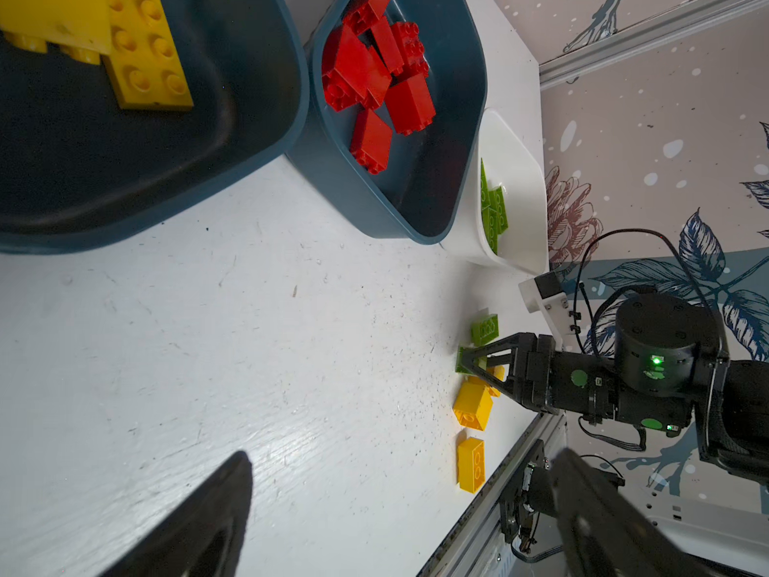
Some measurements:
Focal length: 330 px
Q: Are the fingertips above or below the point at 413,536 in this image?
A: The fingertips appear above the point at 413,536 in the image.
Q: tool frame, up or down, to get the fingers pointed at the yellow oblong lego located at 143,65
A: It's up in the gripper's frame.
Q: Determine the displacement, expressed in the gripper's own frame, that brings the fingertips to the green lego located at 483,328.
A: The gripper should go 11.7 cm right, 17.7 cm down and 31.3 cm forward.
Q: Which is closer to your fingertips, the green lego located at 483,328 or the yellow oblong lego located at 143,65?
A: The yellow oblong lego is closer.
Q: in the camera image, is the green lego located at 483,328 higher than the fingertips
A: Yes.
